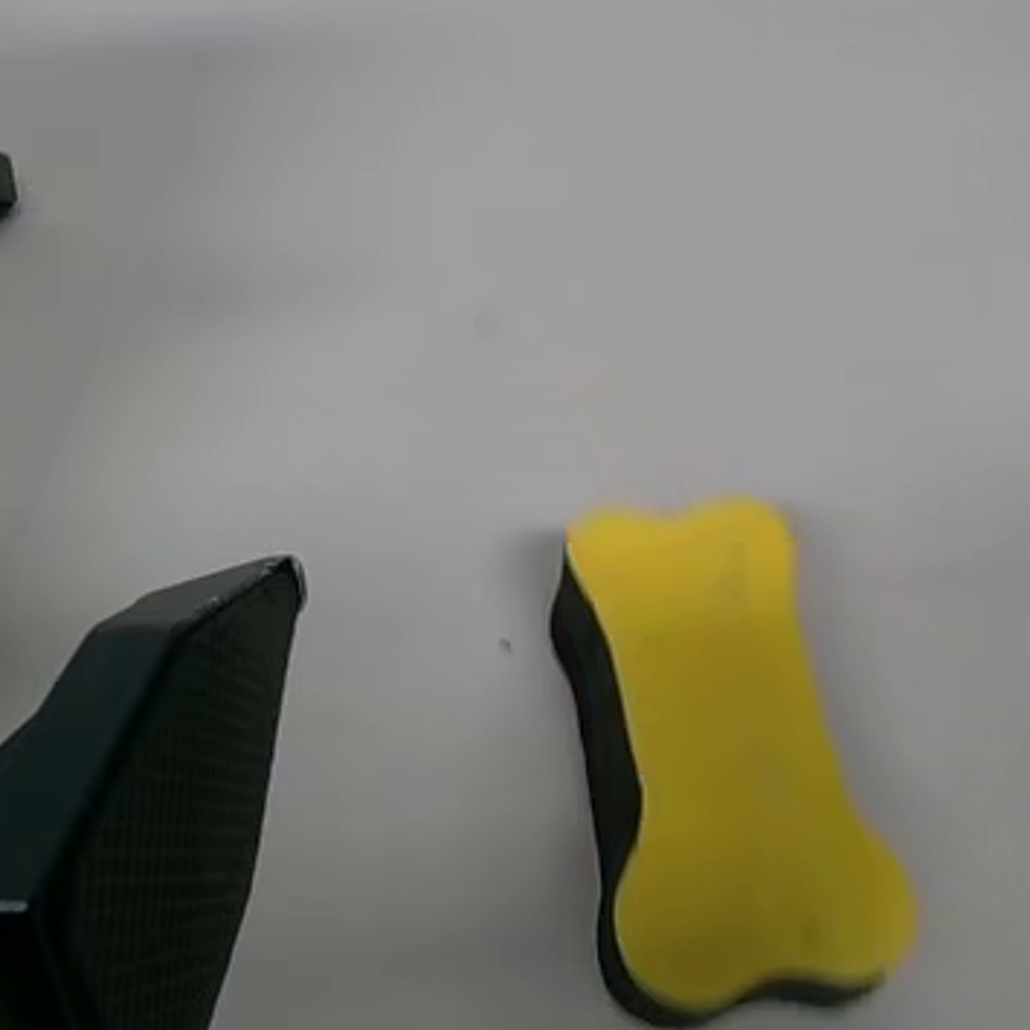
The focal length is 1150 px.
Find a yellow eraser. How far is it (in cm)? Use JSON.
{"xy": [750, 880], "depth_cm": 14.5}
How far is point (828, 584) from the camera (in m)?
0.19
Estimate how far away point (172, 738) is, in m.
0.07
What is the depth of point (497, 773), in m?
0.17
